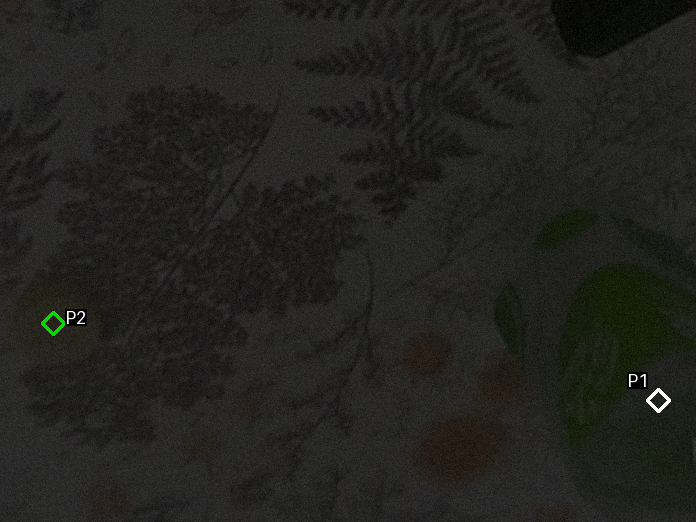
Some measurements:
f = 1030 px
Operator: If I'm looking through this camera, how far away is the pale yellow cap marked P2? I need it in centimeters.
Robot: 35.1
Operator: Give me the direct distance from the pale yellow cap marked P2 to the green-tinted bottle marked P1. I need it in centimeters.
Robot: 19.3
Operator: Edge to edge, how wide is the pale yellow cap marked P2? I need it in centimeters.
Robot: 3.0
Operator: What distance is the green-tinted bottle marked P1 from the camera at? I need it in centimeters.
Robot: 26.8
